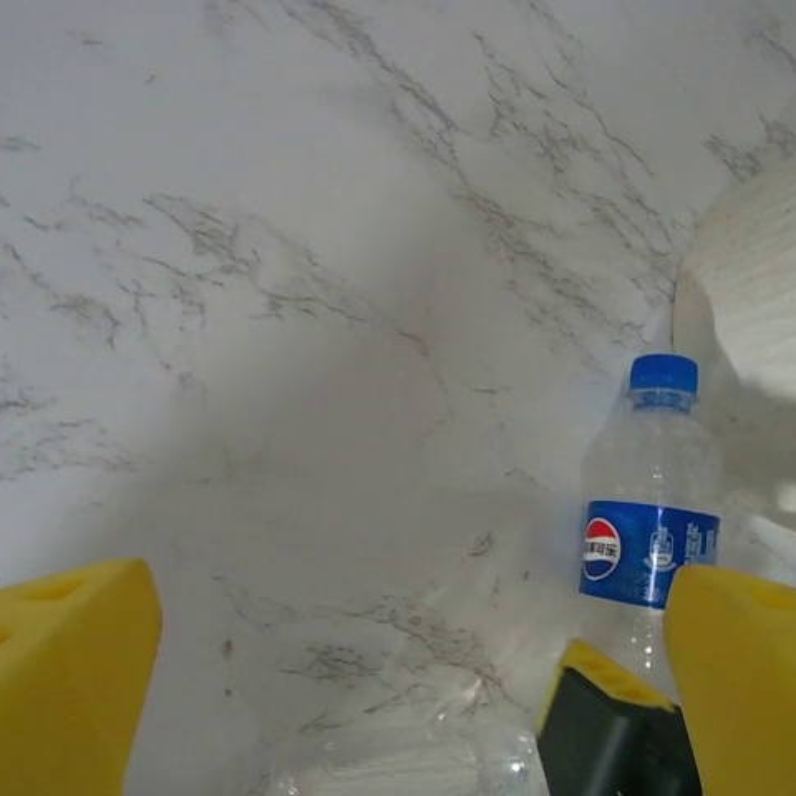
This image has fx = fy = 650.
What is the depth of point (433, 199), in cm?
30.5
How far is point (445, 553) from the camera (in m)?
0.287
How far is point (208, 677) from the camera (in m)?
0.244
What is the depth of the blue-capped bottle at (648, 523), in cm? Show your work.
Physical size ≈ 5.9 cm
Edges: (583, 523), (719, 525)
Size in the image = √((719 − 583)² + (525 − 523)²) = 136 px
Distance = focal length × physical size ÷ size in the image = 650 × 5.9 ÷ 136 = 28.2 cm
